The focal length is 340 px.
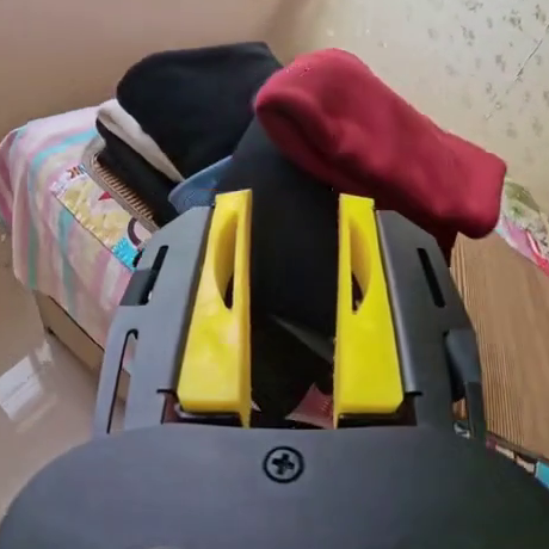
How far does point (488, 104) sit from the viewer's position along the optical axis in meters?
1.900

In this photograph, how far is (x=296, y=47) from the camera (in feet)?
7.798

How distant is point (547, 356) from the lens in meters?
0.924

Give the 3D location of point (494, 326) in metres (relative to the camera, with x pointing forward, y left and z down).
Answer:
(0.923, -0.678, 0.191)

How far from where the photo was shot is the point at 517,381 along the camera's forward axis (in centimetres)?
79.3

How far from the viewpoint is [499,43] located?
5.375ft

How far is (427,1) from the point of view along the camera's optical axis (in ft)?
5.678

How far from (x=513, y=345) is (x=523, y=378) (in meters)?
0.125

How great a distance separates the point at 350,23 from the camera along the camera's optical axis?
2.090 meters

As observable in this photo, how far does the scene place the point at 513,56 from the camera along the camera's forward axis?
5.361 ft

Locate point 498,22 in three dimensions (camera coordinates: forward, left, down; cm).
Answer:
(156.0, -156.9, -168.4)

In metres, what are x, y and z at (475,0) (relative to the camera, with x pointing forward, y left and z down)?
(1.558, -1.419, -1.857)

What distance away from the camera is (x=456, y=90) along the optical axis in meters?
1.971
